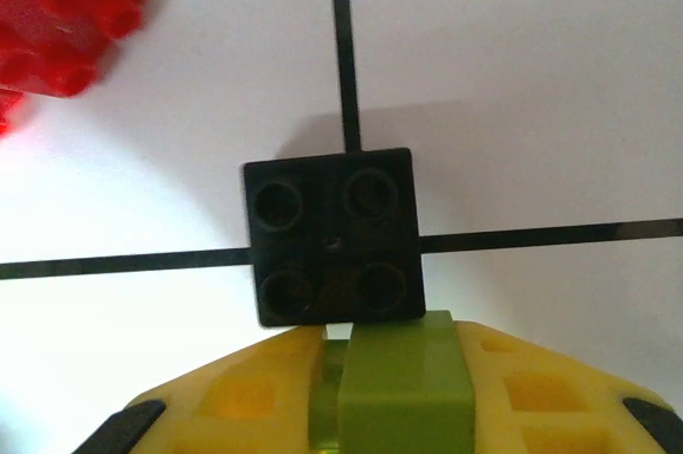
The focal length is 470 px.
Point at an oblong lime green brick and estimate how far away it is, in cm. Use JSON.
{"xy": [406, 402], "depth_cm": 6.1}
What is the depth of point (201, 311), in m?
0.107
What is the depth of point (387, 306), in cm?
8.2
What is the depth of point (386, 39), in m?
0.101
